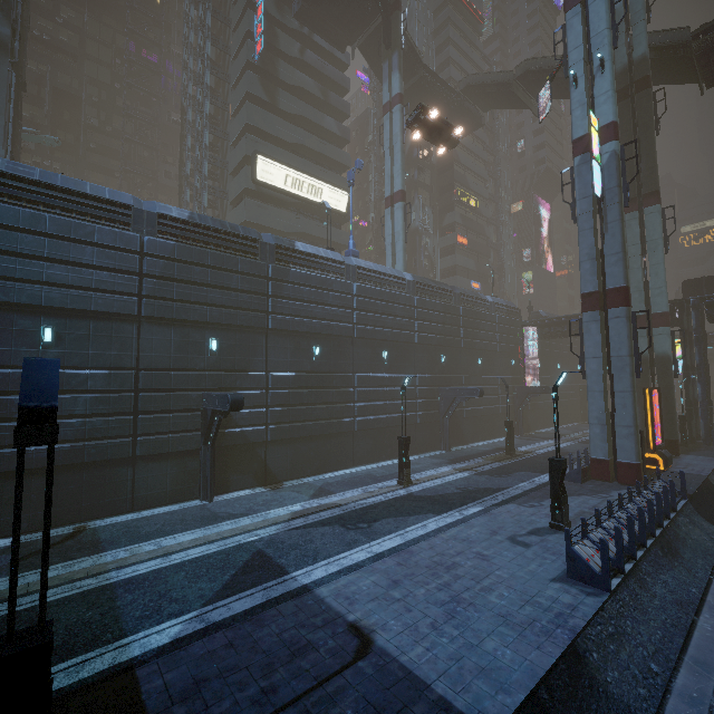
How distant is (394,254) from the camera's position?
1260 inches

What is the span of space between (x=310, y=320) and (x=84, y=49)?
57.6m

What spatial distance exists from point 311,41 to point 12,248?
3890 centimetres

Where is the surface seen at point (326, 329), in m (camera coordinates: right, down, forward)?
(-1.87, -1.66, 21.73)

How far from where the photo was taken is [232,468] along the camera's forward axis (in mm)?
17797

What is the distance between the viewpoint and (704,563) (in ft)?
39.9

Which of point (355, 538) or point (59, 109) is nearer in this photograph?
point (355, 538)

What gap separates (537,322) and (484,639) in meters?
39.7

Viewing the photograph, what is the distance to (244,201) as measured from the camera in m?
31.3

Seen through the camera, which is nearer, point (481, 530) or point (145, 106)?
point (481, 530)

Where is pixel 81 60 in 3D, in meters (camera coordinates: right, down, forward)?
(-36.35, -39.15, 47.19)

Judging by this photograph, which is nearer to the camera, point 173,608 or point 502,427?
point 173,608

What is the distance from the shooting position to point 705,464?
886 inches

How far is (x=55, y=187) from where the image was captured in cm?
1434

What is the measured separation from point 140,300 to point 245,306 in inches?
186

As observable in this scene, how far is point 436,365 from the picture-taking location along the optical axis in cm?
2873

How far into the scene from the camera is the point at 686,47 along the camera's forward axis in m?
26.2

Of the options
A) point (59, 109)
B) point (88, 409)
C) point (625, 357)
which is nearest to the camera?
point (88, 409)

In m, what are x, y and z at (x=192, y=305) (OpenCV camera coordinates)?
(-7.79, -2.46, 16.91)

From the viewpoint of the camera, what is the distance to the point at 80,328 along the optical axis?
46.9 feet

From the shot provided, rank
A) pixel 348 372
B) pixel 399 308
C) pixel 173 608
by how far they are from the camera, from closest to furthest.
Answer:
pixel 173 608 < pixel 348 372 < pixel 399 308

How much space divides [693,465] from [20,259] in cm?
3607

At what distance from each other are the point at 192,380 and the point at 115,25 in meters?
65.7
